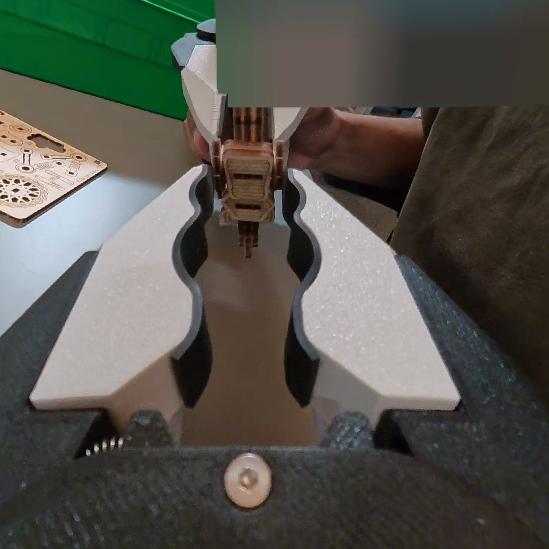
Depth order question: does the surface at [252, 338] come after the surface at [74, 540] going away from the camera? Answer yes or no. Yes
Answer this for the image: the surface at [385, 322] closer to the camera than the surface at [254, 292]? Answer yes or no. Yes
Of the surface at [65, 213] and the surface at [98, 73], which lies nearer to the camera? The surface at [65, 213]
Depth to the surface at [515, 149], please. Roughly 216 millimeters
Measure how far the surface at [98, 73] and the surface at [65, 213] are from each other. Roughly 188 millimeters
